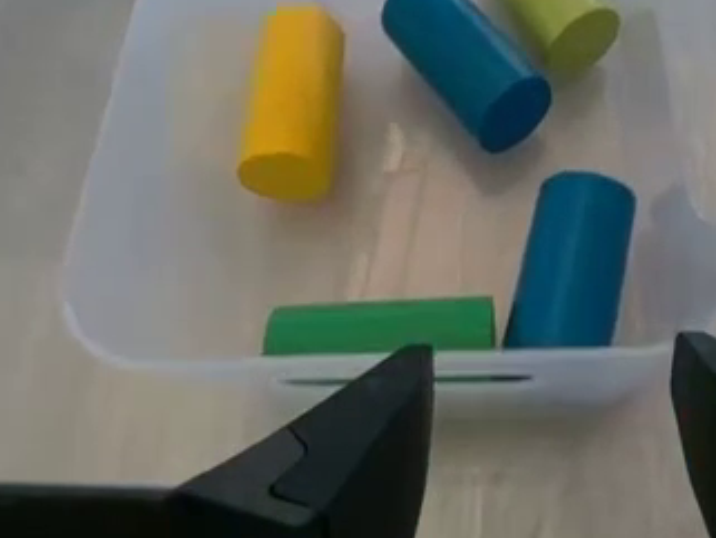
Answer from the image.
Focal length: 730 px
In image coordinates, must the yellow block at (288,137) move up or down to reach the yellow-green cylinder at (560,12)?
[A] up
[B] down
A
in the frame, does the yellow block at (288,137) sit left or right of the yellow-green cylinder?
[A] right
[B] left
B
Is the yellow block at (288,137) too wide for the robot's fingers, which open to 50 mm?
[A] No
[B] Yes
A
